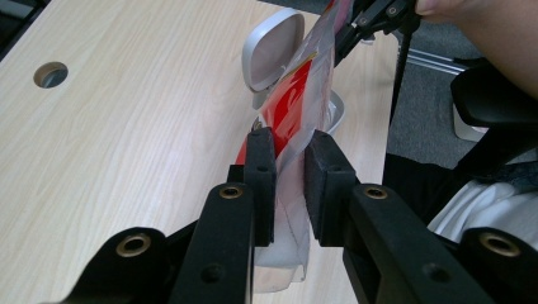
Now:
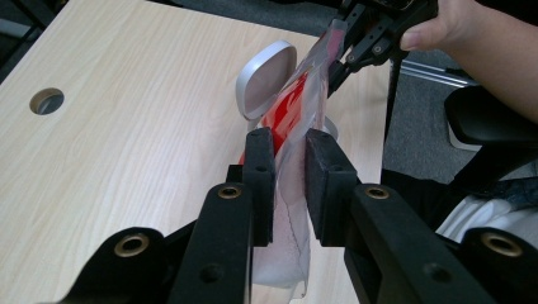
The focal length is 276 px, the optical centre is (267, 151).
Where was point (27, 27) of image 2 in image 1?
[30, 8]
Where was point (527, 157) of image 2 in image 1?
[533, 142]
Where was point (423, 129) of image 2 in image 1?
[427, 119]
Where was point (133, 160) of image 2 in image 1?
[137, 134]
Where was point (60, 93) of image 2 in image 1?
[64, 66]
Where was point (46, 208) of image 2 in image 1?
[50, 179]
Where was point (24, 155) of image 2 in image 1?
[29, 127]
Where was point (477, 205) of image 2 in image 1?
[480, 189]
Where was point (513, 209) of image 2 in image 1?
[516, 193]
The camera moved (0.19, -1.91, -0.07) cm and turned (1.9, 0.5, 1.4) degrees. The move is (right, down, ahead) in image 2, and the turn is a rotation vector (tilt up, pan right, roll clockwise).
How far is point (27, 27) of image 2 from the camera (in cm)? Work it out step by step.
In image 1: (30, 8)
Lens distortion: small
Without the rotation = (30, 8) rotated by (-1.9, -0.5, -1.4) degrees = (26, 24)
Shift in y = 24 - 27 = -3 px, too small to triangulate
Depth ≈ 135.3 cm
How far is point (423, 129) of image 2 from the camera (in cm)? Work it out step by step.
In image 1: (427, 119)
Lens distortion: small
Without the rotation = (427, 119) rotated by (-1.9, -0.5, -1.4) degrees = (423, 125)
Shift in y = 125 - 129 = -4 px, too small to triangulate
Depth ≈ 112.7 cm
